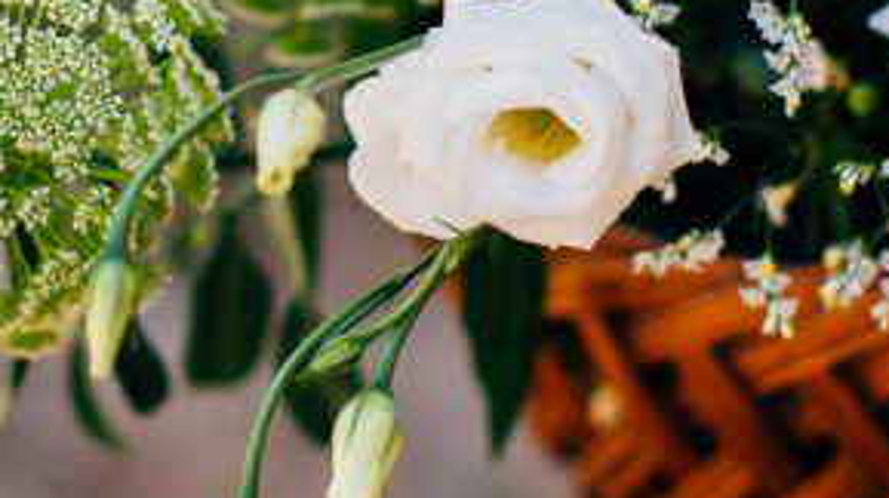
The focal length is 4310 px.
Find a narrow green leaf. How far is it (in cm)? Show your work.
Position in the image: (502, 324)
Opposite edges: (502, 232), (502, 444)
Size in pixels = 444 - 232 = 212 px
Actual size ≈ 3.9 cm
Distance from the camera = focal length × actual size / size in pixels = 4310 × 3.9 / 212 = 79.3 cm
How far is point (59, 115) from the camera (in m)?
0.727
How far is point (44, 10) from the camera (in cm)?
73.1
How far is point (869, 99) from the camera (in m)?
0.794
